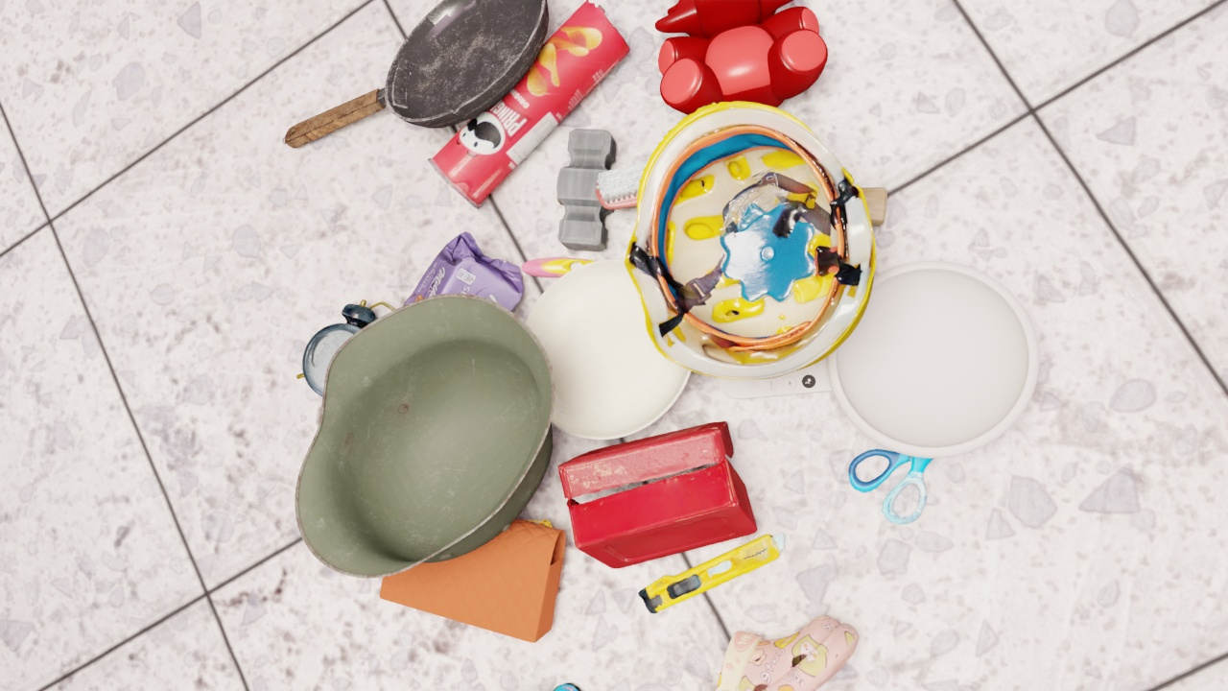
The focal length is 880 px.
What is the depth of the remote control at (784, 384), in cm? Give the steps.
Edges: (721, 389), (829, 376)
Real size parallel to the image plane ≈ 10.6 cm
Size in the image = √((829 - 721)² + (389 - 376)²) = 109 px
Depth = focal length · real size / size in the image = 880 · 10.6 / 109 = 85.6 cm
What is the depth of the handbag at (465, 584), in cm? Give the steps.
Edges: (382, 580), (560, 580)
Real size parallel to the image plane ≈ 17.9 cm
Size in the image = 560 - 382 = 178 px
Depth = focal length · real size / size in the image = 880 · 17.9 / 178 = 88.5 cm
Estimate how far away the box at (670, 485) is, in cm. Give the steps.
Edges: (570, 523), (741, 480)
Real size parallel to the image plane ≈ 16.4 cm
Size in the image = √((741 - 570)² + (523 - 480)²) = 176 px
Depth = focal length · real size / size in the image = 880 · 16.4 / 176 = 82.0 cm
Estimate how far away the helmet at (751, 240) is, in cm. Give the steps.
Edges: (751, 102), (751, 379)
Real size parallel to the image plane ≈ 24.8 cm
Size in the image = 379 - 102 = 277 px
Depth = focal length · real size / size in the image = 880 · 24.8 / 277 = 78.8 cm
